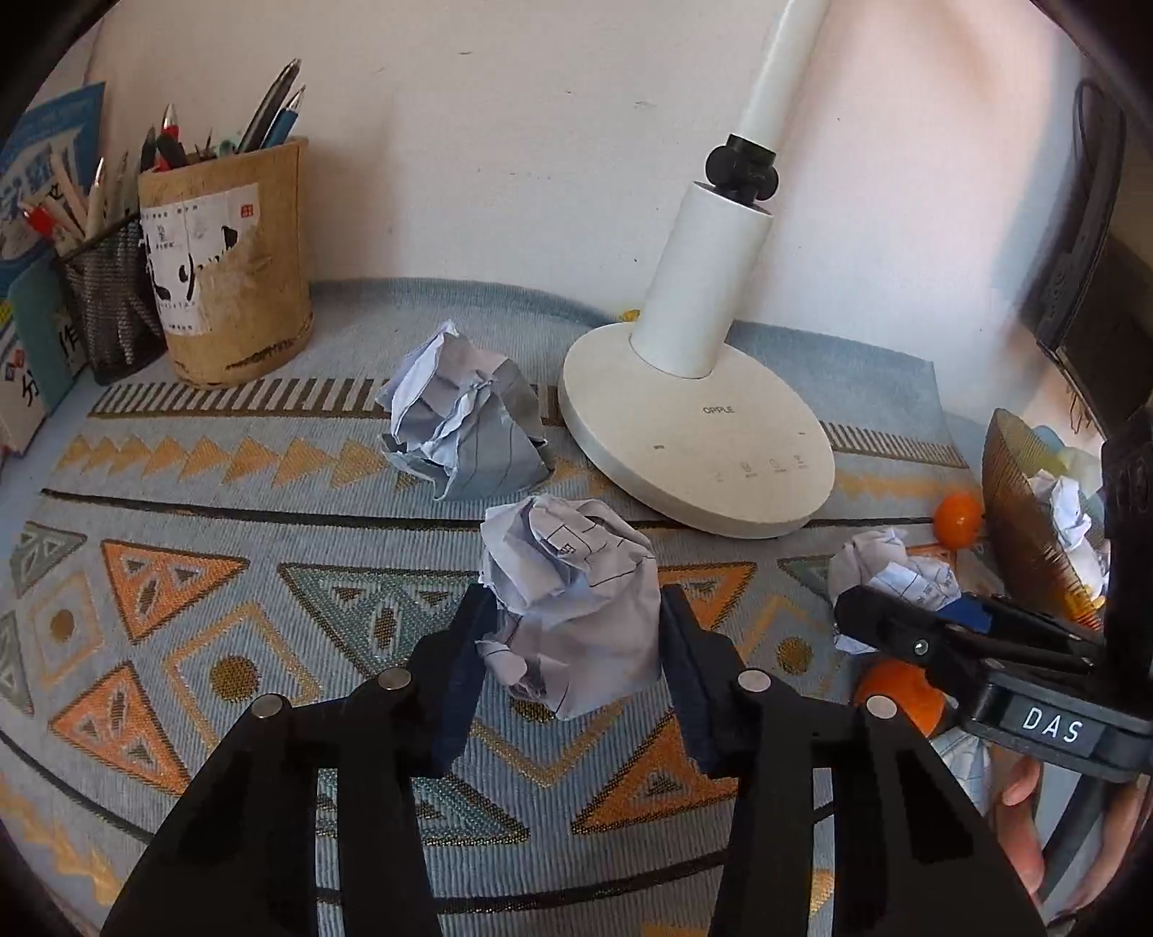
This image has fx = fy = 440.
Width-wise, the crumpled paper ball at column 577, row 576 comes in at 41 mm.
The distance between the lens and the brown pen holder at column 230, row 267 is 138 mm.
Relative to the camera, the crumpled paper ball at column 577, row 576 sits at a depth of 104 mm.
